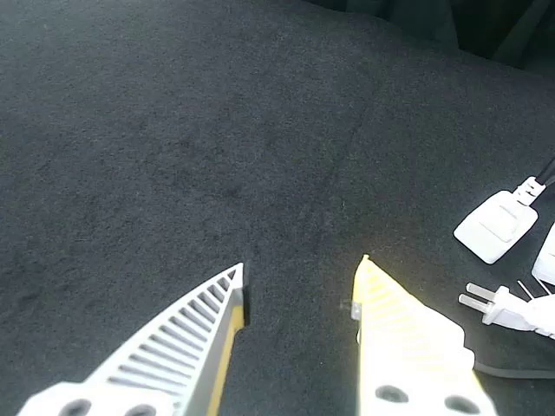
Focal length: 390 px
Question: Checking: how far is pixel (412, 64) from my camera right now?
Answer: About 14.6 inches from the camera.

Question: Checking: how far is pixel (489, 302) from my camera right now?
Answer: About 8.7 inches from the camera.

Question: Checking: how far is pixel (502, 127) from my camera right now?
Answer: About 12.9 inches from the camera.

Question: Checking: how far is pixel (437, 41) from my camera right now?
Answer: About 15.8 inches from the camera.

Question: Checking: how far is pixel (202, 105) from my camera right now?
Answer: About 12.2 inches from the camera.

